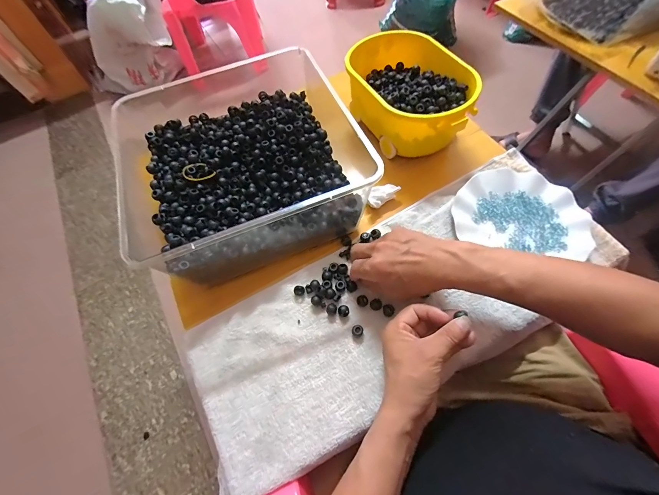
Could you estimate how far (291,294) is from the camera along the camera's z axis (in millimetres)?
426

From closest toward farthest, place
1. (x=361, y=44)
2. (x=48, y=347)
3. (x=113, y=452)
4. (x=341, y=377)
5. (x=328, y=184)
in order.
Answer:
1. (x=341, y=377)
2. (x=328, y=184)
3. (x=361, y=44)
4. (x=113, y=452)
5. (x=48, y=347)

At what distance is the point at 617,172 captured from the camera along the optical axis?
988 millimetres

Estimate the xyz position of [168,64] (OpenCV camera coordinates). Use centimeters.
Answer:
(-81.4, -92.7, 152.7)

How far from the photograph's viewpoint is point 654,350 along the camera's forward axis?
28.0 centimetres

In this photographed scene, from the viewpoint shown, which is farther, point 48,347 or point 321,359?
point 48,347

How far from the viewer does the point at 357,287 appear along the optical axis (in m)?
0.42

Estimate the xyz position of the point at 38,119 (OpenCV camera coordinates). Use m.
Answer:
(-1.466, -0.645, 1.522)

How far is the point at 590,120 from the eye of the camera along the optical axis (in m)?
1.16

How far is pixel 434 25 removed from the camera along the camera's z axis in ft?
4.62

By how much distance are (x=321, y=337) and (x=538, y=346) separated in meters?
0.31

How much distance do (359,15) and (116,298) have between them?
6.479ft

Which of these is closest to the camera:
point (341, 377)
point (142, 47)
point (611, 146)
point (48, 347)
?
point (341, 377)

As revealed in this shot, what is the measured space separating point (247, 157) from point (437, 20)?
142.7cm

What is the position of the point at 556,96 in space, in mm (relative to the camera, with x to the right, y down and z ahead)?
(892, -595, 1187)

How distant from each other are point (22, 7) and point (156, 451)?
1948 mm

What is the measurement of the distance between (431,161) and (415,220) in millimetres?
178

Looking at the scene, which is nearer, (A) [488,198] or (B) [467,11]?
(A) [488,198]

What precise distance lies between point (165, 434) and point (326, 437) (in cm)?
66.9

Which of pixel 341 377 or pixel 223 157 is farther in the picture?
pixel 223 157

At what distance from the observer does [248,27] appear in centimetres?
140.5

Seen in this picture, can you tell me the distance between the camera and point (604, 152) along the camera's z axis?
1126 millimetres

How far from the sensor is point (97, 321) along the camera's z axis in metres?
0.96
